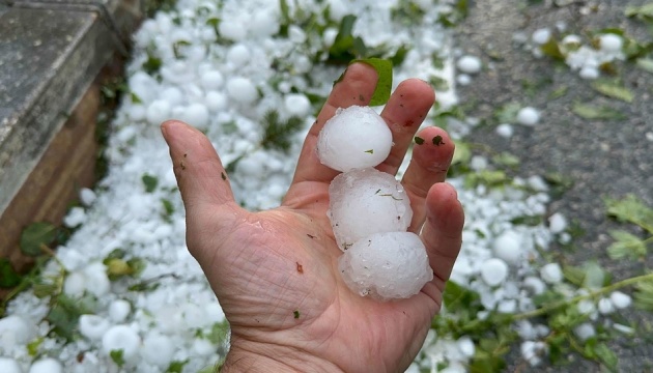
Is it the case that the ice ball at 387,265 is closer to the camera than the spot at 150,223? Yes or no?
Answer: Yes
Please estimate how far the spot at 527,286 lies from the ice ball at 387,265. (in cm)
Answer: approx 13.5 cm
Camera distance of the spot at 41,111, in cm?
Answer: Roughly 50.9 cm.
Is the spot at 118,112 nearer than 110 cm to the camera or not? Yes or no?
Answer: Yes
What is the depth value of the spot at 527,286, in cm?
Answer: Looks like 52.2 cm.
